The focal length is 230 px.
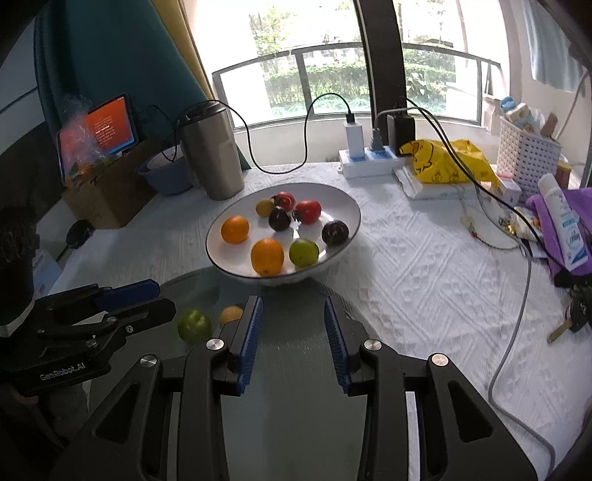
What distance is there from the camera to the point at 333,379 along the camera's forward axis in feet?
0.468

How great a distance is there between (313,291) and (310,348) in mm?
58

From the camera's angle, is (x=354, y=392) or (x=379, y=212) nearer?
(x=354, y=392)

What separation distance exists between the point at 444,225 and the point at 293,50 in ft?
6.083

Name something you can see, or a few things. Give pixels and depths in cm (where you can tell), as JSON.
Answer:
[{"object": "green fruit", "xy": [303, 252], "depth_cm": 20.9}, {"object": "round grey glass plate", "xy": [296, 370]}, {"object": "small yellow-brown fruit", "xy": [230, 315]}, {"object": "purple cloth", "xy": [547, 225]}, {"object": "white bowl", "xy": [340, 200], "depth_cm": 27.4}]

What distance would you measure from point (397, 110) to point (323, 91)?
165.4cm

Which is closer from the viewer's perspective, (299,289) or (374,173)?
(299,289)

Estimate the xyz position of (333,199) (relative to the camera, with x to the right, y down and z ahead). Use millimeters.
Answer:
(51, -54, 283)

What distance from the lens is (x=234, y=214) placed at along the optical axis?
0.301 m

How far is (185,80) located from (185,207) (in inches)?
9.86

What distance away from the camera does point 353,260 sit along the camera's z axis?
228 mm

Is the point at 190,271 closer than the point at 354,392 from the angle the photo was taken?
No

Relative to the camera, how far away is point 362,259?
226 millimetres

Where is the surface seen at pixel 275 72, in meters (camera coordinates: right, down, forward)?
(-0.145, -1.387, 1.491)

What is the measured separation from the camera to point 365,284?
0.664ft

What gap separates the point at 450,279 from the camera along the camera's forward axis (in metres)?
0.179

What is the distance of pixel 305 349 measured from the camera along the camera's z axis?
16.7 centimetres

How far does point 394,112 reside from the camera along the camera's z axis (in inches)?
11.90
